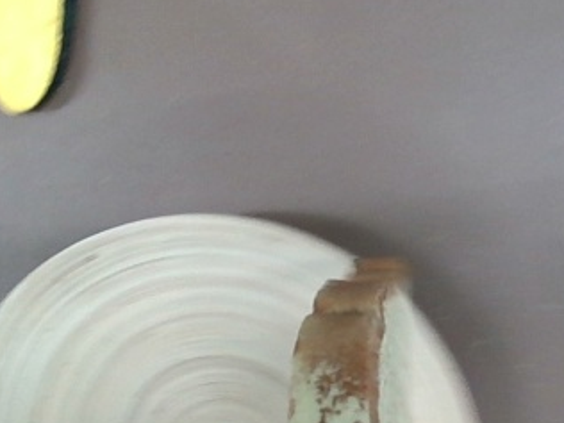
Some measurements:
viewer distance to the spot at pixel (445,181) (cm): 38.3
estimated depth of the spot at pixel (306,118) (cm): 40.2
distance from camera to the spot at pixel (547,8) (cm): 36.5
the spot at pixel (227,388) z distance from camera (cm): 40.5
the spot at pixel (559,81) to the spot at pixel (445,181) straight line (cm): 8.2
